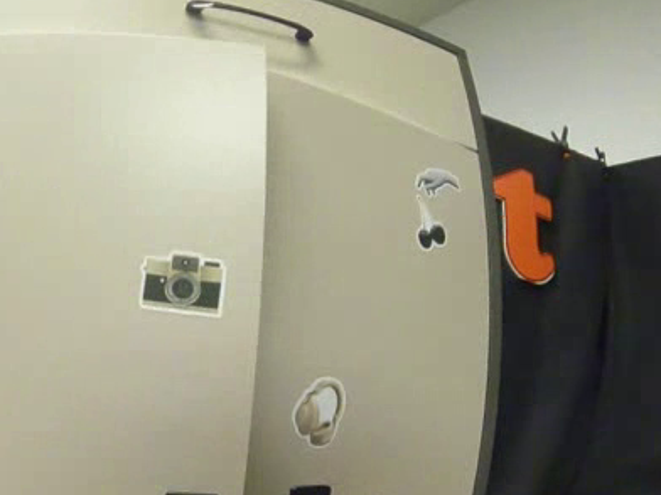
**Camera-to-pixel (510, 280) range? Give it in centimetres. Digits only.**
105.1

**Camera-to-pixel (479, 359) range? Give it in centimetres. Digits only.**
42.1

**Compute the depth of the shoe cabinet near (172, 15) in camera coordinates. Give it in centimetres. Digits only.**
35.1

**What's the depth of pixel (474, 197) in this frame? Give it in centimetres. Digits only.**
46.0

**Which one is closer up, pixel (555, 233) or pixel (397, 81)?**
pixel (397, 81)

**Which is nearer to us in this shot, pixel (19, 226) or pixel (508, 465)?**
pixel (19, 226)

